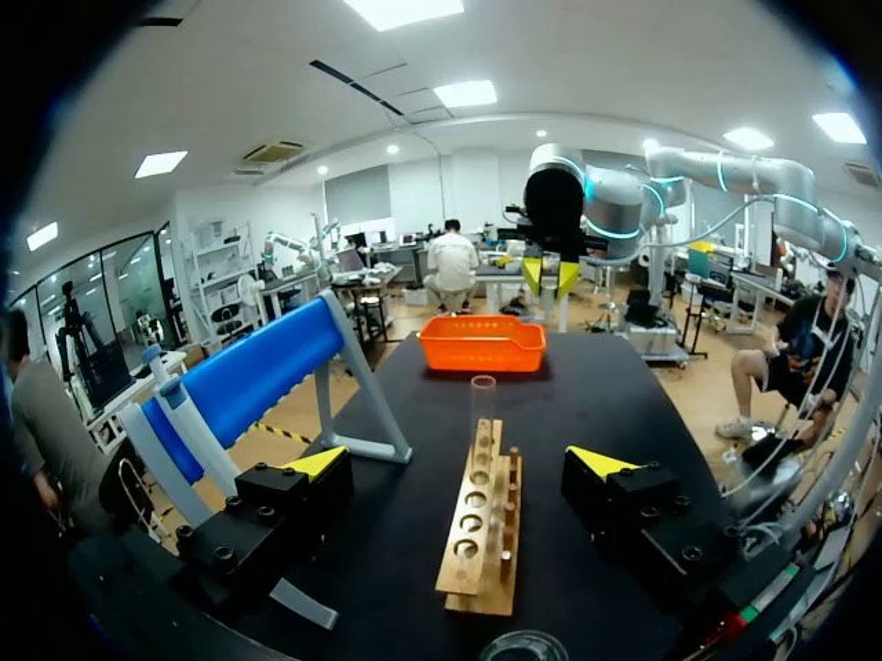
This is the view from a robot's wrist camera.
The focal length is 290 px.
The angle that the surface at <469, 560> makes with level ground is 4°.
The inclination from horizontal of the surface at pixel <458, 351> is 81°.
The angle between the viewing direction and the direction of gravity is 70°.
